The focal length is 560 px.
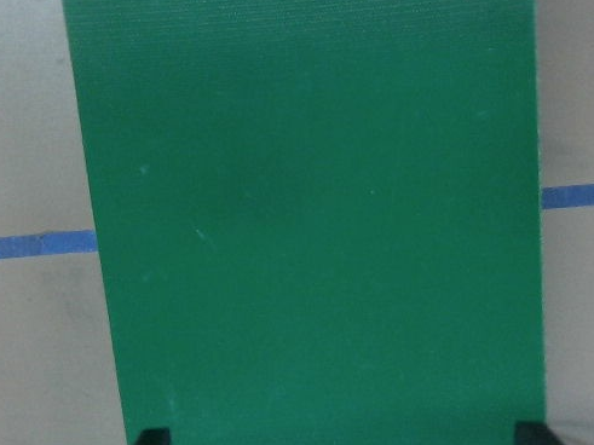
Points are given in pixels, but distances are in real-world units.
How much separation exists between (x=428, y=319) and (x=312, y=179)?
6.3cm

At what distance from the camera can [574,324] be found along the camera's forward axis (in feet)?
0.880

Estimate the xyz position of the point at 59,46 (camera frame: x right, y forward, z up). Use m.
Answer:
(-0.105, 0.250, 0.078)

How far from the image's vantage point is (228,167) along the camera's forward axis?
0.607 feet

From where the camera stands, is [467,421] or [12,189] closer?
[467,421]

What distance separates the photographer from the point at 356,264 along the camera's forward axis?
0.625 feet

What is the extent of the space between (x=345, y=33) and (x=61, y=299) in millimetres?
181

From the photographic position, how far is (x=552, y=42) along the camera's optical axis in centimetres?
25.1

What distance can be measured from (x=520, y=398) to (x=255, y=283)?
0.335ft

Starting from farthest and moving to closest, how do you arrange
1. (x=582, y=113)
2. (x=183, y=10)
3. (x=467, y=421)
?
(x=582, y=113)
(x=467, y=421)
(x=183, y=10)

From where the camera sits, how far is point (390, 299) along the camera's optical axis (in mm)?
192

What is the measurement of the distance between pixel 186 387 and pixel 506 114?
0.465 feet

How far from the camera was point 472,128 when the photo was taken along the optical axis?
185 mm

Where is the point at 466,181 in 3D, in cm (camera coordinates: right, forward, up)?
(5.6, 18.7, 1.3)

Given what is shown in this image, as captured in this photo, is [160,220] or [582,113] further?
[582,113]

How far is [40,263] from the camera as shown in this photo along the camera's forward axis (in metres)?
0.263

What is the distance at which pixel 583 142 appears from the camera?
25.6 cm

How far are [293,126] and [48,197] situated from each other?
13.7 cm

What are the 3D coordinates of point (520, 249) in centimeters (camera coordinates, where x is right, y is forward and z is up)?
(7.6, 19.0, -0.9)

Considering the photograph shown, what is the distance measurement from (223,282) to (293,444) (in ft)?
0.210

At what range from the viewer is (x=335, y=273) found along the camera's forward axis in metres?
0.191

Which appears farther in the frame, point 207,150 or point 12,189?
point 12,189

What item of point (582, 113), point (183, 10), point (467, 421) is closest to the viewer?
point (183, 10)
